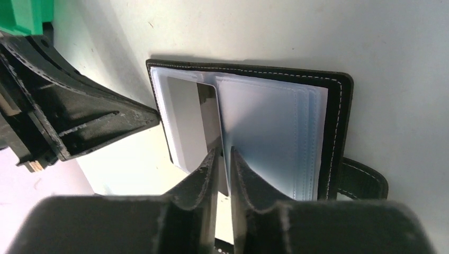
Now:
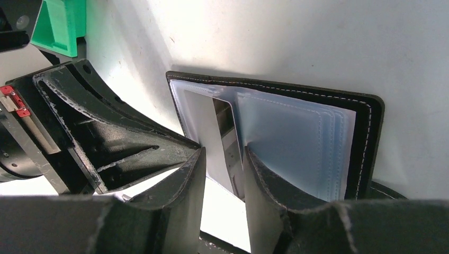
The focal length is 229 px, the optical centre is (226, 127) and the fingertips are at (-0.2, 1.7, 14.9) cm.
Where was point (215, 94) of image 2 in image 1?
[200, 79]
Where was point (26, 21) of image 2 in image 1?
out of view
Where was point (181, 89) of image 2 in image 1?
[164, 75]
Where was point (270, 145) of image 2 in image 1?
[250, 130]
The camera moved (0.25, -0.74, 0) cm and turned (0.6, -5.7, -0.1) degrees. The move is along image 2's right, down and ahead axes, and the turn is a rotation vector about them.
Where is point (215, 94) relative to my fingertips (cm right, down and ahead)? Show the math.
In image 1: (200, 79)
Lens distortion: small
With the camera's turn undone = (200, 79) rotated by (-0.6, 5.7, 0.1) degrees = (223, 82)
Disparity in y = 82 - 94 = -12 px
Pixels from centre = 82 - 127 = -45 px
Depth = (focal length * move down - pixels from centre * move ahead) / disparity = (229 * (-0.74) - (-45) * 0) / (-12) = (-169.46 - 0) / (-12) = -169.46 / (-12) = 14.1 cm
Right of the camera = (x - centre x) * depth / focal length = (215 - 226) * 14.1 / 229 = -0.7 cm
Down from the camera = (y - centre y) * depth / focal length = (94 - 127) * 14.1 / 229 = -2.0 cm
From the fingertips = (right, down, depth) - fingertips = (-0.7, -2.0, 14.1) - (-0.2, 1.7, 14.9) = (-0.5, -3.7, -0.8) cm
If I closed now, would that point be between the fingertips? no
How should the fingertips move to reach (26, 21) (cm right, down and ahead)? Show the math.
In image 1: out of view, so can't triangulate
Depth by eye ~ 15.6 cm
Right of the camera ~ -13.8 cm
Down from the camera ~ -7.3 cm
From the fingertips = (right, down, depth) - fingertips = (-13.8, -7.3, 15.6) - (-0.2, 1.7, 14.9) = (-13.6, -9.0, 0.7) cm
If I closed now, would that point be between the fingertips? no
